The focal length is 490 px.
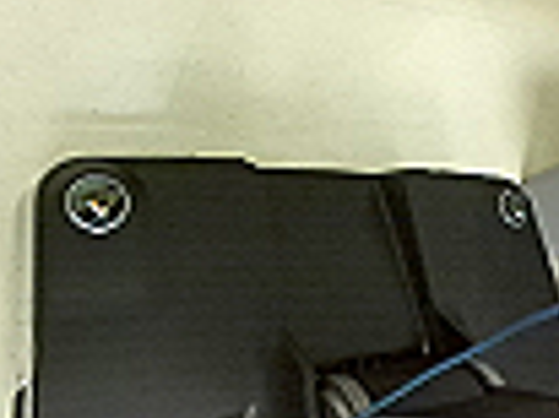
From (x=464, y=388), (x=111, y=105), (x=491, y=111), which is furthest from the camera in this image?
(x=491, y=111)

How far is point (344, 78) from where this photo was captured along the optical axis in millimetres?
1005

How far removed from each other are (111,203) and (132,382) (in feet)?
0.545

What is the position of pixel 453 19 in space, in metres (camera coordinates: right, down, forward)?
(0.420, -0.460, 1.170)

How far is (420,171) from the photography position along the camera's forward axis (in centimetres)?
65.1

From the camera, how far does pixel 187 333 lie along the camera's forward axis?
47.4cm

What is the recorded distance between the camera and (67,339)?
1.473 feet

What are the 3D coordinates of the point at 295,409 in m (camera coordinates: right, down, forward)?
(0.016, 0.188, 0.456)

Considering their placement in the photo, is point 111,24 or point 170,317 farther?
point 111,24

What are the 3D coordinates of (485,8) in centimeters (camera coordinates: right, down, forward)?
(52.6, -51.3, 122.7)

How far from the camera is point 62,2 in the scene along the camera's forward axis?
832mm

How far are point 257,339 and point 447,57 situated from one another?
2.987 feet

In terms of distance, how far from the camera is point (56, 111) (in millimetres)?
785

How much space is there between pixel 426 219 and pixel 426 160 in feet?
1.478

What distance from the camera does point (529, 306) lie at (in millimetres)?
634

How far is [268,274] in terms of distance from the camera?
1.678 feet

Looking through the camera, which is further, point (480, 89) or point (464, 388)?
point (480, 89)

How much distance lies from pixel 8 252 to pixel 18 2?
391mm

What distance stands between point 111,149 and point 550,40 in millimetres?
1182

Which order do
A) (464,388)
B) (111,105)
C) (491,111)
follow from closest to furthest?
(464,388), (111,105), (491,111)

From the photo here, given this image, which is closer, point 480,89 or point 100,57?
point 100,57

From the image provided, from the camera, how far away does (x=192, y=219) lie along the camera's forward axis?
1.678 feet

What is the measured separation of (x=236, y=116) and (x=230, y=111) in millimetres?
13
